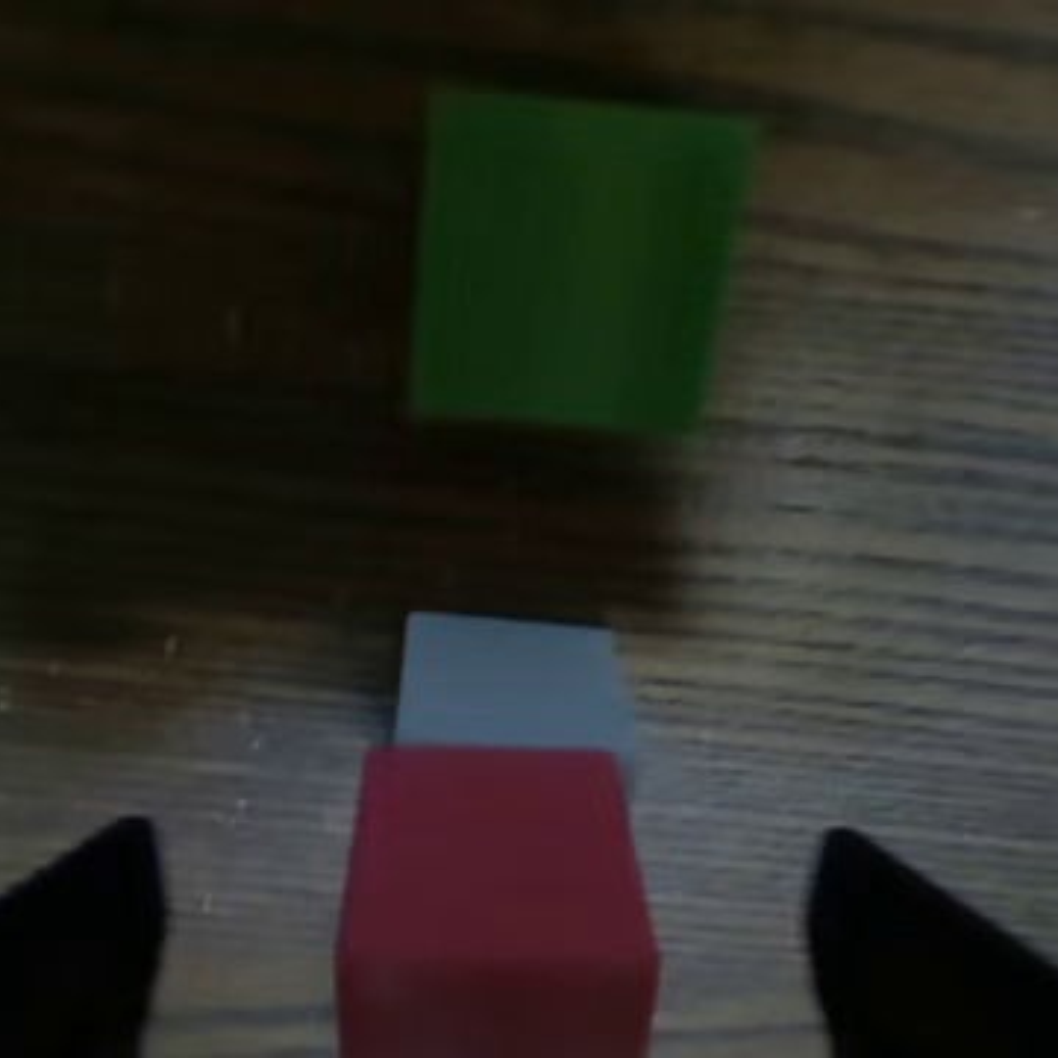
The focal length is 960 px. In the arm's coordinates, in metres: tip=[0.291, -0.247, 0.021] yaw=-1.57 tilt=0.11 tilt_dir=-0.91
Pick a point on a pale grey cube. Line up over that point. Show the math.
Pale grey cube: at (509, 683)
Going straight down, the gripper lands at: (469, 699)
Error right in the picture ≈ 0.005 m
Error up in the picture ≈ 0.012 m
Picture right, in the arm's axes = (cos(yaw), sin(yaw)) = (cos(-1.57), sin(-1.57)) = (0.001, -1.000)
Picture up, in the arm's axes = (-sin(yaw), cos(yaw)) = (1.000, 0.001)
Move = error right * picture right + error up * picture up = 0.005 * (0.001, -1.000) + 0.012 * (1.000, 0.001) = (0.012, -0.005) m
Target = tip + move = (0.291, -0.247) + (0.012, -0.005) = (0.303, -0.252) m
Distance to move = sqrt(0.012^2 + (-0.005)^2) = 0.013 m
Lined up before the move (within 0.02 m)? 0.013 < 0.02, so yes
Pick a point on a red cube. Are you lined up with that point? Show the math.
Red cube: at (495, 900)
Going straight down, the gripper lands at: (469, 699)
Error right in the picture ≈ 0.002 m
Error up in the picture ≈ 0.012 m, after correcting for the viewing angle (in raw pixels, the point is below the landing spot)
Picture right, in the arm's axes = (cos(yaw), sin(yaw)) = (cos(-1.57), sin(-1.57)) = (0.001, -1.000)
Picture up, in the arm's axes = (-sin(yaw), cos(yaw)) = (1.000, 0.001)
Move = error right * picture right + error up * picture up = 0.002 * (0.001, -1.000) + 0.012 * (1.000, 0.001) = (0.012, -0.002) m
Target = tip + move = (0.291, -0.247) + (0.012, -0.002) = (0.303, -0.249) m
Distance to move = sqrt(0.012^2 + (-0.002)^2) = 0.012 m
Lined up (within 0.02 m)? 0.012 < 0.02, so yes
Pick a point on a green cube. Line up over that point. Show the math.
Green cube: at (580, 263)
Going straight down, the gripper lands at: (469, 699)
Error right in the picture ≈ 0.010 m
Error up in the picture ≈ 0.060 m
Picture right, in the arm's axes = (cos(yaw), sin(yaw)) = (cos(-1.57), sin(-1.57)) = (0.001, -1.000)
Picture up, in the arm's axes = (-sin(yaw), cos(yaw)) = (1.000, 0.001)
Move = error right * picture right + error up * picture up = 0.010 * (0.001, -1.000) + 0.060 * (1.000, 0.001) = (0.060, -0.010) m
Target = tip + move = (0.291, -0.247) + (0.060, -0.010) = (0.351, -0.257) m
Distance to move = sqrt(0.060^2 + (-0.010)^2) = 0.061 m
Lined up before the move (within 0.02 m)? 0.061 >= 0.02, so no
